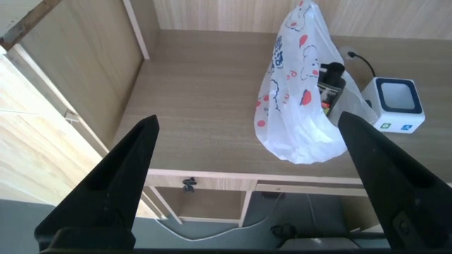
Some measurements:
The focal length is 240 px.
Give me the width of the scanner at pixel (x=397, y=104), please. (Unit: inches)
4.1 inches

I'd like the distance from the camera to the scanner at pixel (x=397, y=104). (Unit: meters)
0.500 meters

